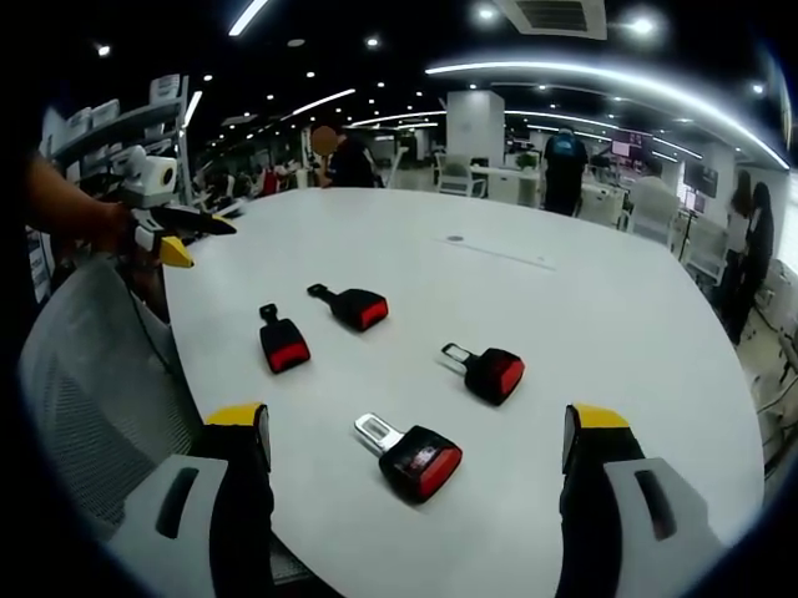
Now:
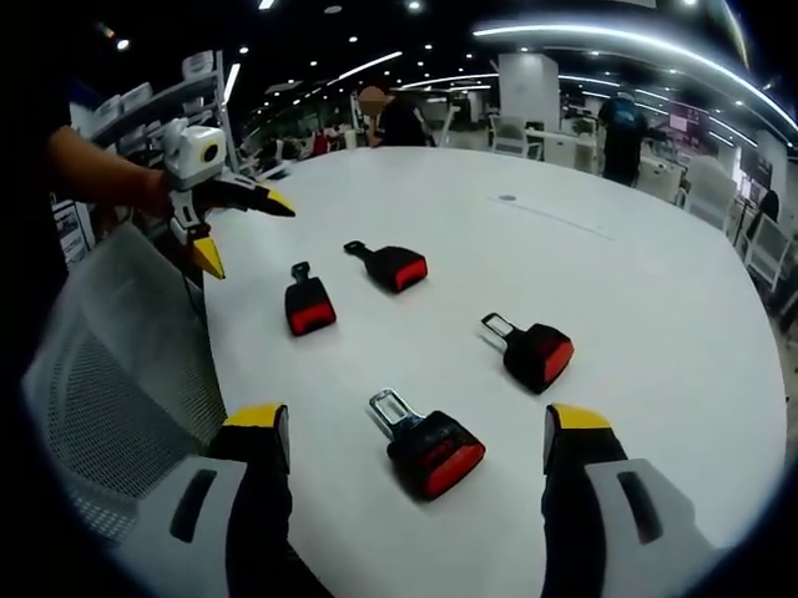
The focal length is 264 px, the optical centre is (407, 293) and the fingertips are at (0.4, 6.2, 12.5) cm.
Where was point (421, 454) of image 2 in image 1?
[410, 461]
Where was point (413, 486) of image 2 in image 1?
[405, 492]
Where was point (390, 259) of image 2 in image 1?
[354, 301]
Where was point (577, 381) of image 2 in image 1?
[531, 393]
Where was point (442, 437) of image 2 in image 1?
[425, 446]
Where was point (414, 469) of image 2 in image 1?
[406, 475]
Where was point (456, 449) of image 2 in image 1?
[439, 453]
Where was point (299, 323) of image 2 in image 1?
[277, 361]
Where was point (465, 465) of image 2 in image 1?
[448, 467]
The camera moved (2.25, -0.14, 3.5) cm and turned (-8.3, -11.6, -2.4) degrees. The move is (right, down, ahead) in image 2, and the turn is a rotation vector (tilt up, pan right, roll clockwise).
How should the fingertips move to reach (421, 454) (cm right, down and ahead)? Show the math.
In image 1: (410, 461)
Lens distortion: too large to triangulate
Depth by eye ~ 13.9 cm
Right of the camera ~ 0.9 cm
Down from the camera ~ 9.8 cm
From the fingertips = (right, down, depth) - fingertips = (0.9, 9.8, 13.9) - (0.4, 6.2, 12.5) = (0.5, 3.6, 1.4) cm
Between the fingers? no
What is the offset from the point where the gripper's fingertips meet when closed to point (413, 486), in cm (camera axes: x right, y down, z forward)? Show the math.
In image 1: (405, 492)
Lens distortion: too large to triangulate
Depth by eye ~ 14.4 cm
Right of the camera ~ 0.4 cm
Down from the camera ~ 13.1 cm
From the fingertips = (right, down, depth) - fingertips = (0.4, 13.1, 14.4) - (0.4, 6.2, 12.5) = (0.0, 6.9, 1.9) cm
Between the fingers? no
